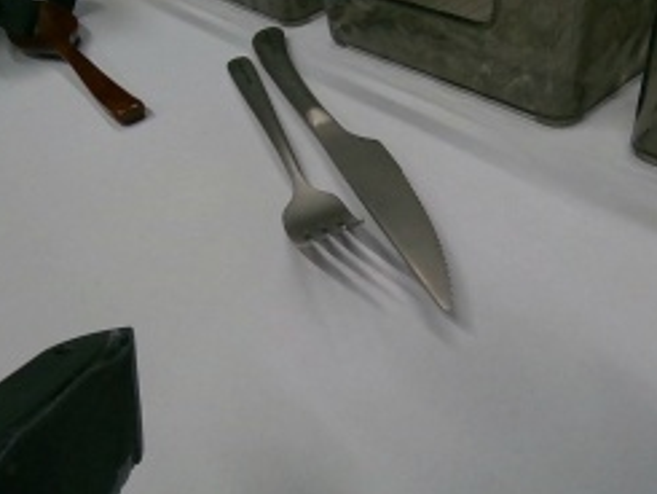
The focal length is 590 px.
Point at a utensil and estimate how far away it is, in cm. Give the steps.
Location: (366, 162)
Edge pixels: (347, 177), (384, 150)
Span in the image = √((384 - 347)² + (177 - 150)²) = 46 px
Physical span ≈ 1.8 cm
Depth = focal length × physical span / span in the image = 590 × 1.8 / 46 = 23.1 cm
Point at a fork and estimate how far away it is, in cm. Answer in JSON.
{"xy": [317, 216], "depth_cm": 20.7}
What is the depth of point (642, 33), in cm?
22.2
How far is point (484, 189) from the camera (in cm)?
20.4
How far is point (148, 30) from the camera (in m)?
0.363
